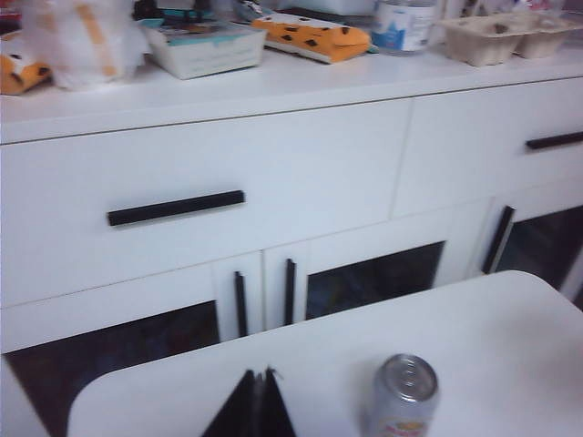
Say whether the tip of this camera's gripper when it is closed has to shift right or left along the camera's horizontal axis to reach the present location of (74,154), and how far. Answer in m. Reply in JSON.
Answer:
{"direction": "left", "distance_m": 0.210}

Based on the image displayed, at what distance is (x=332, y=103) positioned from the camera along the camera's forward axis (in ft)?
1.579

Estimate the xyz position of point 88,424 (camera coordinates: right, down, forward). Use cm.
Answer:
(-24.2, 23.6, 47.7)

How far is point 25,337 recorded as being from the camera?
1.636ft

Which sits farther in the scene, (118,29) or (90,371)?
(90,371)

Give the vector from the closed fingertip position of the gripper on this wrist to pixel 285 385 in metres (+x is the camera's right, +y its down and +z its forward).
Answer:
(-0.008, 0.173, 0.431)

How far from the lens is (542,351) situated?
0.579 metres

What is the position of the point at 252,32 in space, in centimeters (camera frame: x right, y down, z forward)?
(-5.7, -22.9, 50.8)

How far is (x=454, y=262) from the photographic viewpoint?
75.7cm

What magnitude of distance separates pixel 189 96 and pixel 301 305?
364mm

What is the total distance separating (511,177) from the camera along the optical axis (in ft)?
2.230

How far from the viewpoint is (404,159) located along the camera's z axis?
22.46 inches

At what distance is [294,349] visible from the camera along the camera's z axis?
57.2cm

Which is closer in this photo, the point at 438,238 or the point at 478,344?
the point at 478,344

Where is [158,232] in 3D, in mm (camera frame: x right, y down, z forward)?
(-166, 15, 488)

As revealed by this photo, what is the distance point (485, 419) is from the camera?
494 mm

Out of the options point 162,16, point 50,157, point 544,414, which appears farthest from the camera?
point 162,16

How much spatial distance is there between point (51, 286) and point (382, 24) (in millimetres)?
544

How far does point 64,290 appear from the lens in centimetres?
48.4

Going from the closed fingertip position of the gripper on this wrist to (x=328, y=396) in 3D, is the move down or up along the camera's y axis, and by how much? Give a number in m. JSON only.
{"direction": "down", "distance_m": 0.182}

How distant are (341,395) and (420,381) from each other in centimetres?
14.6

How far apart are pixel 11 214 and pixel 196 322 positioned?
277mm

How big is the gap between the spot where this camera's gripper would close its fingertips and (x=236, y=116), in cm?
38.9

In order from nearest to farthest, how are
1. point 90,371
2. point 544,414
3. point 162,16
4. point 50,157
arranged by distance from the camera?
1. point 50,157
2. point 544,414
3. point 90,371
4. point 162,16

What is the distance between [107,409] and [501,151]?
0.645m

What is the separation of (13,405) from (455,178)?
2.284 ft

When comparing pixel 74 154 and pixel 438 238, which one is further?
pixel 438 238
